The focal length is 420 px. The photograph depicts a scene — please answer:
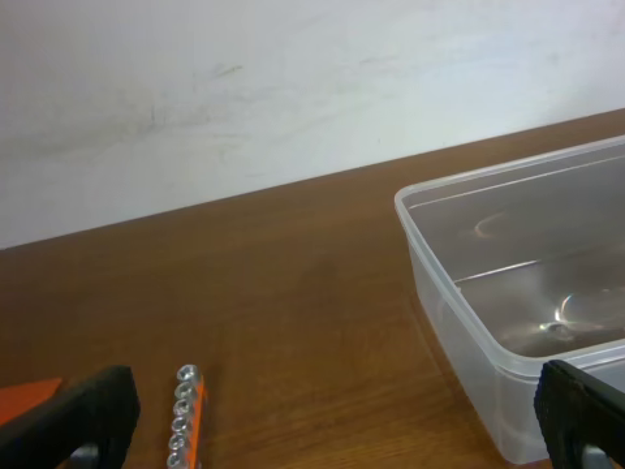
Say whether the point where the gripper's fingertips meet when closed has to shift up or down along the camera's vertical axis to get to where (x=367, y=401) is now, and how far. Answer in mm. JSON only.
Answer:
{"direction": "down", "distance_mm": 81}

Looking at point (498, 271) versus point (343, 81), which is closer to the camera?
point (498, 271)

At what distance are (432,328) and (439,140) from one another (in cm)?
37.8

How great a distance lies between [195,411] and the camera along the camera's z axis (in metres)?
0.29

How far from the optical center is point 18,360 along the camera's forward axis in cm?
40.7

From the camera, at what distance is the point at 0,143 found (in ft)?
1.85

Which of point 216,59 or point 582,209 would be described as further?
point 216,59

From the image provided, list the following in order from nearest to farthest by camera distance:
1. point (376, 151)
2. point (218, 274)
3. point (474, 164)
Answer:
point (218, 274), point (474, 164), point (376, 151)

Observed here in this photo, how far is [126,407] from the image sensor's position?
0.09 m

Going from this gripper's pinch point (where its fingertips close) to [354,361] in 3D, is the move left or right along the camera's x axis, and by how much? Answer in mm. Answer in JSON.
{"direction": "right", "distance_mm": 27}

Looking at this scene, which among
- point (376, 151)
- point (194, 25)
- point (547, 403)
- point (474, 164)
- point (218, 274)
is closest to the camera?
point (547, 403)

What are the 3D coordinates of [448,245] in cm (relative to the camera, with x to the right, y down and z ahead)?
(11.3, 0.9, 34.4)

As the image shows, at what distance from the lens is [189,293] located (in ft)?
1.45

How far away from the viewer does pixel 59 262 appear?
1.837 ft

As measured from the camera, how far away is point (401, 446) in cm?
25.4

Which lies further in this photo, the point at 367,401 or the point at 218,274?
the point at 218,274

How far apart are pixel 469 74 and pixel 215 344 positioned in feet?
1.62

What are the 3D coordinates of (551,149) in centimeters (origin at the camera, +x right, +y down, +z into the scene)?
(32.9, -11.7, 55.8)

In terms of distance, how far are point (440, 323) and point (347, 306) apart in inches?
4.09

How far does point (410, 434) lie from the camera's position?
26.0 cm

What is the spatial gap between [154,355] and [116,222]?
32.2 centimetres

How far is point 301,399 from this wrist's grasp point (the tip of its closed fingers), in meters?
0.22

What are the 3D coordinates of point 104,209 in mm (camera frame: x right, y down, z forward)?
(-294, -36, 619)

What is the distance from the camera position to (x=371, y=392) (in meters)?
0.29

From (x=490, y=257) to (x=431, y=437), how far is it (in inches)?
6.52

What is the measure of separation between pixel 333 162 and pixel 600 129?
388mm

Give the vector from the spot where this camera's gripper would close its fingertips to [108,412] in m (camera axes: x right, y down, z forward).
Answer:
(-0.046, 0.002, -0.008)
